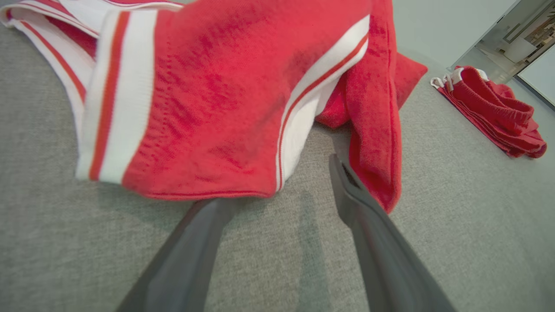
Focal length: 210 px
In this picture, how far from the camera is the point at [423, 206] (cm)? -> 15.3 cm.
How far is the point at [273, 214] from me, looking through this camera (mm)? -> 111 mm.
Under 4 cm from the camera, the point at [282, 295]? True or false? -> False.
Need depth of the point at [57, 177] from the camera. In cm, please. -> 8.7 cm.
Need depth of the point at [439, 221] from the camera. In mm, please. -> 151 mm.
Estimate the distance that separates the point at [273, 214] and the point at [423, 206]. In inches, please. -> 4.7 in.
